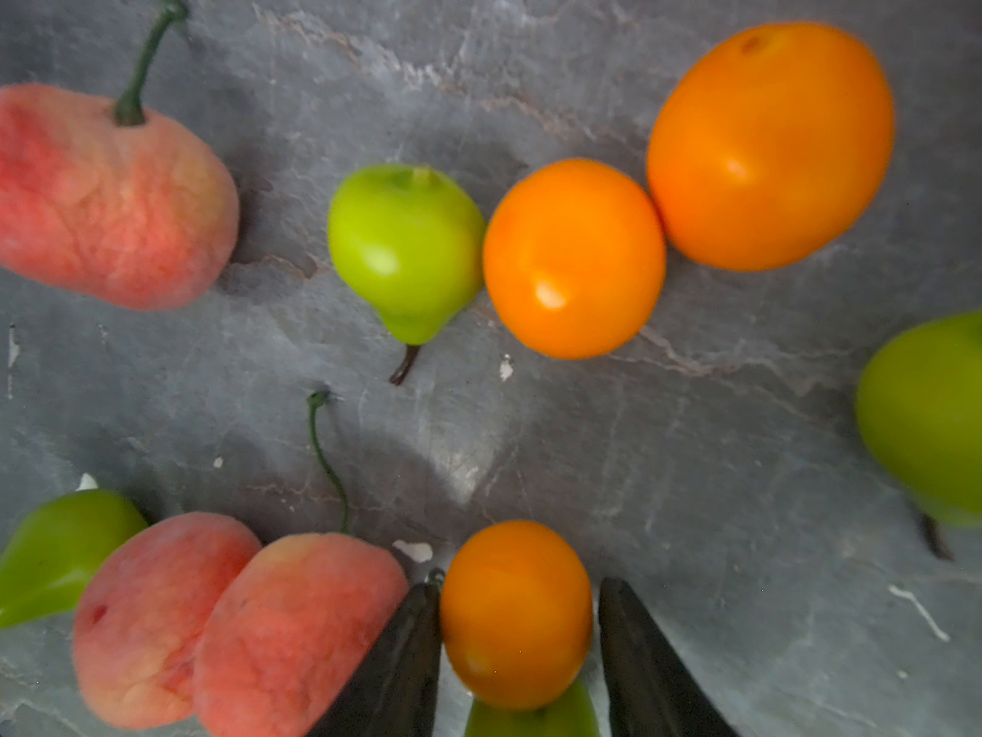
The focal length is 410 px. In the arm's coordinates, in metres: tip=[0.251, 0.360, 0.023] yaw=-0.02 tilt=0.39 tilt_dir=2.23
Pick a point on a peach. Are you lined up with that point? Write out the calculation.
Peach: at (298, 631)
Where the gripper would land: (513, 603)
Offset right in the picture ≈ -0.036 m
Offset up in the picture ≈ 0.005 m (measured in the arm's xy plane; from this camera angle, the point appears below the landing spot)
Picture right, in the arm's axes = (cos(yaw), sin(yaw)) = (cos(-0.02), sin(-0.02)) = (1.000, -0.020)
Picture up, in the arm's axes = (-sin(yaw), cos(yaw)) = (0.020, 1.000)
Move = offset right * picture right + offset up * picture up = -0.036 * (1.000, -0.020) + 0.005 * (0.020, 1.000) = (-0.036, 0.006) m
Target = tip + move = (0.251, 0.360) + (-0.036, 0.006) = (0.215, 0.366) m
Distance to move = sqrt((-0.036)^2 + 0.006^2) = 0.036 m
Lined up (within 0.02 m)? 0.036 >= 0.02, so no
